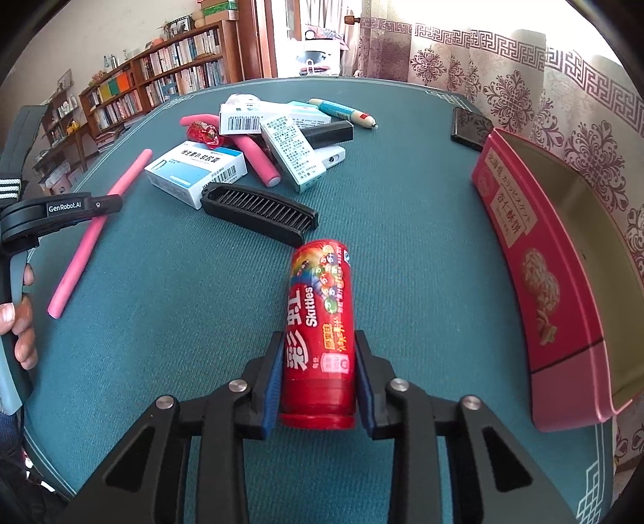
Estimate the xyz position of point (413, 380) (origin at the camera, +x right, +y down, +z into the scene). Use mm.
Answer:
(50, 54, 114)

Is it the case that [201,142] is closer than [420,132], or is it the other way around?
[201,142]

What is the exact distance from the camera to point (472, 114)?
1.015ft

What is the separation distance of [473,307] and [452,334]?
1.03 inches

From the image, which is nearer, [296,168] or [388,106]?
[296,168]

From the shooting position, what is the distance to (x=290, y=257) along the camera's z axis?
160mm

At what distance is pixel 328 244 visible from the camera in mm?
124

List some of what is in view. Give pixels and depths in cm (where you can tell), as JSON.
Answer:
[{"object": "dark phone", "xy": [471, 129], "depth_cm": 27.3}, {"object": "open red cardboard container", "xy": [535, 282]}, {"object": "black plastic comb", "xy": [258, 211], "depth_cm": 16.8}, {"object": "narrow pale green box", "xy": [292, 151], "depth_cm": 17.2}]

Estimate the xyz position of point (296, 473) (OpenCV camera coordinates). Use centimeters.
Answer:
(-1.0, 9.4, 9.1)

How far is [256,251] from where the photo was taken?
16.4 centimetres

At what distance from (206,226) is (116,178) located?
0.826ft

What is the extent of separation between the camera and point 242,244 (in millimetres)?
168

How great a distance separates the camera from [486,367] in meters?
0.113

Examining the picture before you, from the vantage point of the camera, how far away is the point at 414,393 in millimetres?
73

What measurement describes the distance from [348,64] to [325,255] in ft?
16.577

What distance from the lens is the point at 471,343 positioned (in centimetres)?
12.2

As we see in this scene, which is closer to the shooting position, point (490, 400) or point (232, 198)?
point (490, 400)

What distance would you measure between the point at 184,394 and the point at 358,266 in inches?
5.10
